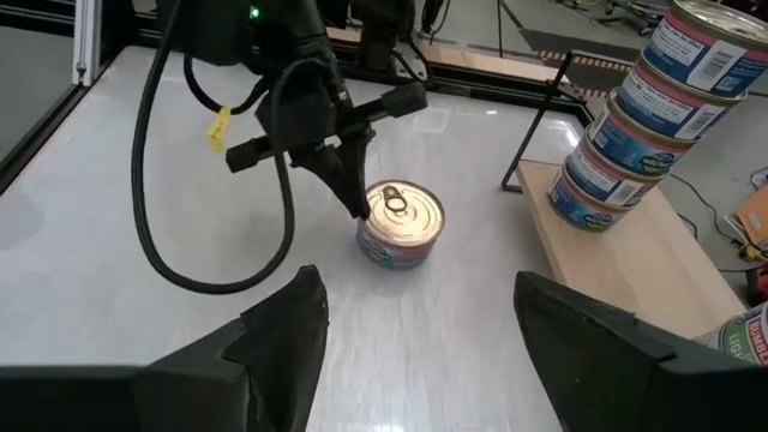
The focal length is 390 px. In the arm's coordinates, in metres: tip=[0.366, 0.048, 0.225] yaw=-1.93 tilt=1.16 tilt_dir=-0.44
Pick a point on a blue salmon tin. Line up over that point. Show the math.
Blue salmon tin: pixel (639, 149)
Spot straight below the gripper: below the picture
Offset right in the picture ~ 0.219 m
Offset up in the picture ~ 0.221 m
Picture right, in the arm's axes = (cos(yaw), sin(yaw)) = (cos(-1.93), sin(-1.93)) = (-0.352, -0.936)
Picture up, in the arm's axes = (-sin(yaw), cos(yaw)) = (0.936, -0.352)
Move = offset right * picture right + offset up * picture up = 0.219 * (-0.352, -0.936) + 0.221 * (0.936, -0.352) = (0.130, -0.283) m
Target = tip + move = (0.366, 0.048) + (0.130, -0.283) = (0.496, -0.235) m
Length of the move = sqrt(0.130**2 + (-0.283)**2) = 0.311 m
Already lined up (within 0.02 m)? 0.311 >= 0.02, so no
